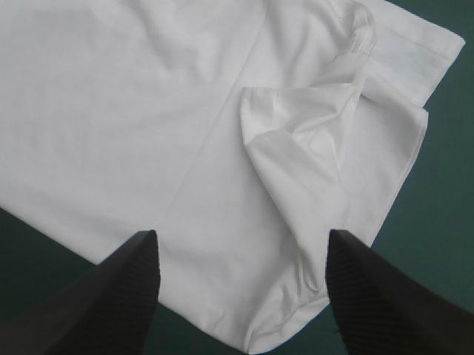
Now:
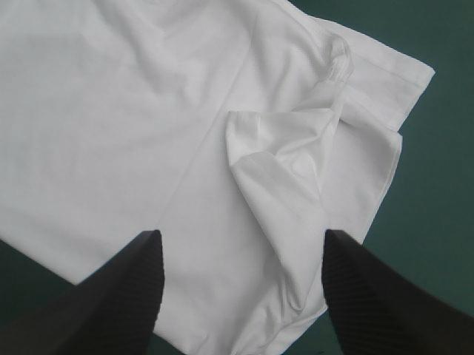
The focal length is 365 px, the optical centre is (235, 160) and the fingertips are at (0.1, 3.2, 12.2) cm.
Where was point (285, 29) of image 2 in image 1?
out of view
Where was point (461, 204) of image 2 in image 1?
out of view
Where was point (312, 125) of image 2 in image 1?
[332, 101]
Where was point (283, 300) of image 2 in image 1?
[300, 280]
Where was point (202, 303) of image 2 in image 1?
[218, 281]
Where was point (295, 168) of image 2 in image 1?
[313, 147]
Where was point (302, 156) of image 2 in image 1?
[320, 134]
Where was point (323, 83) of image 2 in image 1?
[344, 56]
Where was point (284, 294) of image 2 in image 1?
[301, 275]
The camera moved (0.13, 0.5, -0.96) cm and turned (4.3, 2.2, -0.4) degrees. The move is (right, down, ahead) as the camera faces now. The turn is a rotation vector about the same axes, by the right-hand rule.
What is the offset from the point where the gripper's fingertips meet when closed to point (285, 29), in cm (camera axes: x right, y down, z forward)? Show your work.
In image 1: out of view, so can't triangulate
Estimated depth ≈ 33.9 cm
Right of the camera ≈ 4.6 cm
Down from the camera ≈ -12.0 cm
Offset = (right, down, depth) - fingertips = (4.6, -12.0, 33.9) - (0.1, 3.2, 12.2) = (4.5, -15.2, 21.7) cm
If I closed now, would that point be between the fingertips? no
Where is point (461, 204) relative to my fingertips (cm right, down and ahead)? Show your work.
In image 1: out of view, so can't triangulate
Estimated depth ≈ 30.8 cm
Right of the camera ≈ 18.8 cm
Down from the camera ≈ 3.7 cm
Offset = (right, down, depth) - fingertips = (18.8, 3.7, 30.8) - (0.1, 3.2, 12.2) = (18.7, 0.5, 18.6) cm
If I closed now, would that point be between the fingertips? no
